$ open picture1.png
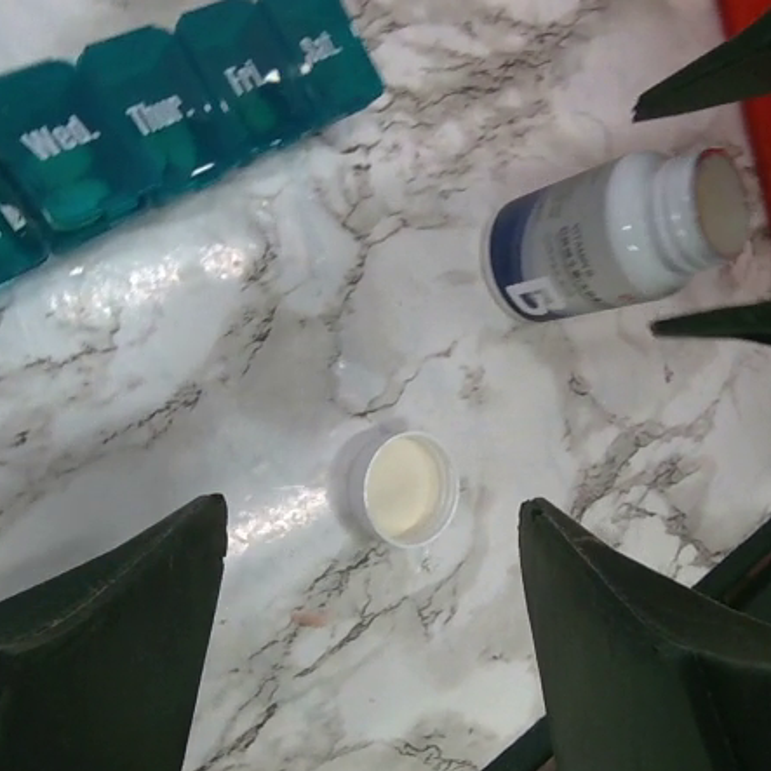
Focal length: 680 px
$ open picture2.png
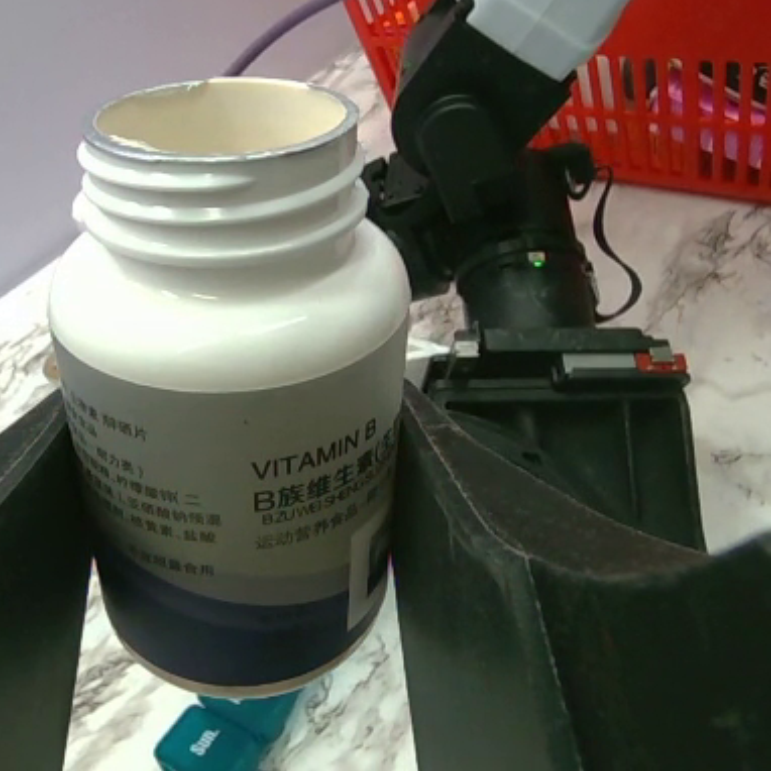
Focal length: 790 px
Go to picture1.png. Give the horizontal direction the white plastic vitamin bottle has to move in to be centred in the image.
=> Left
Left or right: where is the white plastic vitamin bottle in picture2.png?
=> Left
